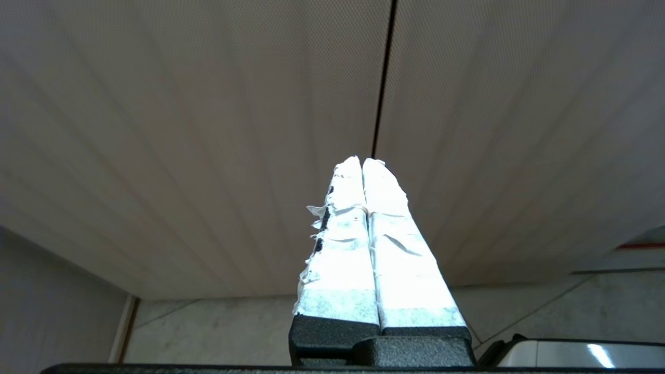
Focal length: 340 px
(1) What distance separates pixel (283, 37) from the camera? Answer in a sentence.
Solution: The camera is 20.2 centimeters from pixel (283, 37).
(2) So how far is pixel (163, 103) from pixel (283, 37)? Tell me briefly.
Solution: ~10.7 centimeters
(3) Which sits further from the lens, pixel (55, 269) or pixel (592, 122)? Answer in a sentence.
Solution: Pixel (55, 269) sits farther back.
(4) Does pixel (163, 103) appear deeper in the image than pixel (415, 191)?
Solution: no
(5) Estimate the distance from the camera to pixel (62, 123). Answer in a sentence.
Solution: It's about 25.8 centimeters away.
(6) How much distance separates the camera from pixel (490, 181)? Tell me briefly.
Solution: Roughly 34.7 centimeters from the viewpoint.
